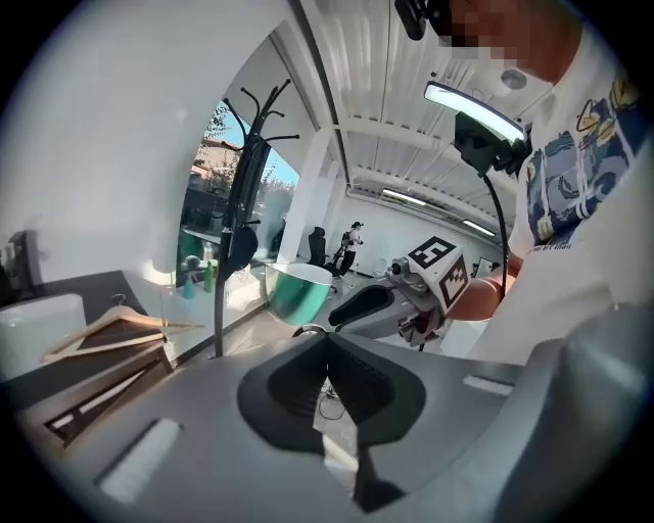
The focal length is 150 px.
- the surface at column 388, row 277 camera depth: 22.4 centimetres
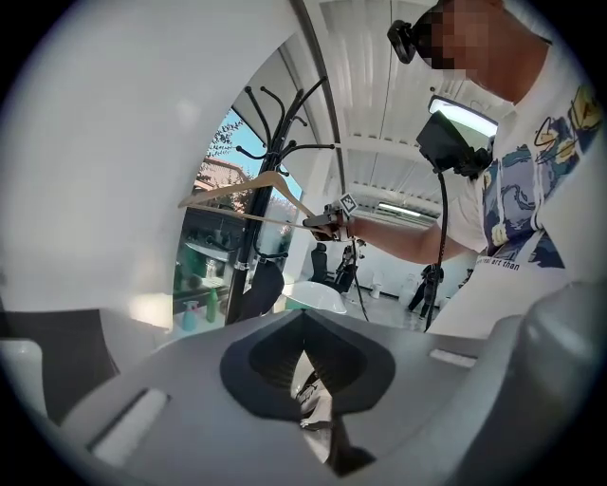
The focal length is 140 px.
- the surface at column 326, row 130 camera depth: 160.1 centimetres
